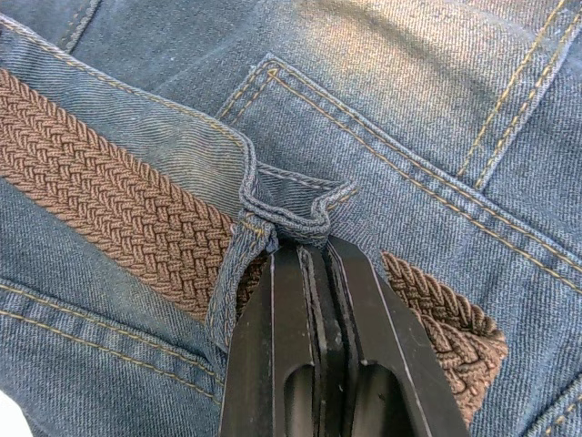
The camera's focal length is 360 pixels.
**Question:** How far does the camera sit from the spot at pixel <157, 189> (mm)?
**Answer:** It's about 109 millimetres away.

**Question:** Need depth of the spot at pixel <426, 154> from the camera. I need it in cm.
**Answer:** Estimated at 11.1 centimetres.

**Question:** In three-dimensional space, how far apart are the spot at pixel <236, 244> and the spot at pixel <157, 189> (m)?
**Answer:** About 0.037 metres, straight-line.

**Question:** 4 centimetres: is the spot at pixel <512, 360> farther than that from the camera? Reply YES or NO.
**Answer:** YES

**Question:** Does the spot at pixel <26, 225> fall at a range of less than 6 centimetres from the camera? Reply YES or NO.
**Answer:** NO

